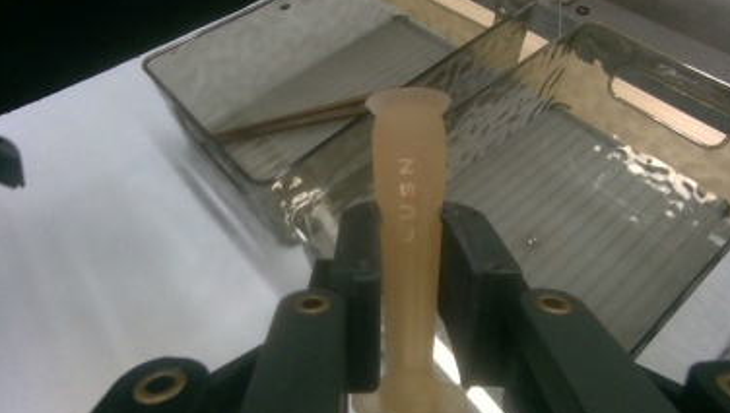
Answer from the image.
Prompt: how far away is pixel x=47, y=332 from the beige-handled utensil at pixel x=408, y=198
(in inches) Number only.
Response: 11.6

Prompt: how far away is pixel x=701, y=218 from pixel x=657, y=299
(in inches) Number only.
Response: 3.1

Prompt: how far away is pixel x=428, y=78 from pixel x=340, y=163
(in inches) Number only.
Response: 3.3

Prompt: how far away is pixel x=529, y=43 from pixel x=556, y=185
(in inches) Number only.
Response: 6.8

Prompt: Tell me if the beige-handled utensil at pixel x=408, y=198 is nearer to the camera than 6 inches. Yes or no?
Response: Yes.

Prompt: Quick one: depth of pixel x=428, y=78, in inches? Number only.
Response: 11.0

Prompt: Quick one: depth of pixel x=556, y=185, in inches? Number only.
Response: 12.2

